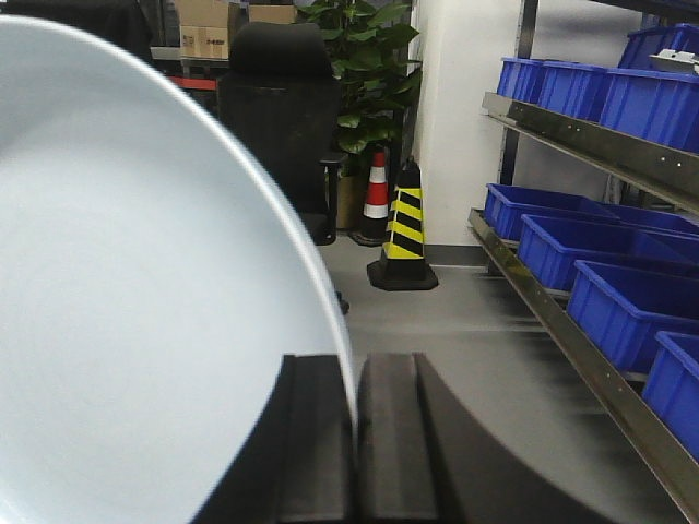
Query: Where in the image do you see a traffic cone, and how far from the camera (in meters)?
Result: (406, 224), 2.50 m
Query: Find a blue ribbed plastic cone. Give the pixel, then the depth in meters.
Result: no blue ribbed plastic cone in view
Query: What distance is there between the blue bins near (568, 251) and the surface at (532, 497)? (Unit: meters) Just the number.
Result: 1.80
Query: Which of the surface at (452, 219) or the surface at (73, 323) is the shorter distance from the camera?
Result: surface at (73, 323)
Query: Looking at this photo, would you say the surface at (587, 248) is nearer to the camera than the surface at (412, 234)? True or false?
Result: true
Query: The surface at (563, 56) from the plate near (132, 274), distance? (Unit: meters) Just the number.
Result: 2.55
